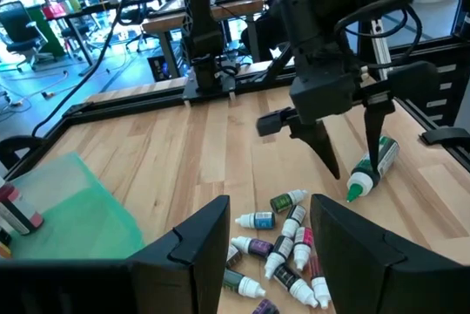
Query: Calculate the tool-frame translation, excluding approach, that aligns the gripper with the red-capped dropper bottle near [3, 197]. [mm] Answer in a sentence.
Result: The alignment correction needed for the red-capped dropper bottle near [3, 197] in the end effector's frame is 334 millimeters to the left and 119 millimeters down.
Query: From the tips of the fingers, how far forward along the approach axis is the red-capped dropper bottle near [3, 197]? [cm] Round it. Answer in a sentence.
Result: Along the tool axis, the red-capped dropper bottle near [3, 197] sits beyond the tool tip by 23 centimeters.
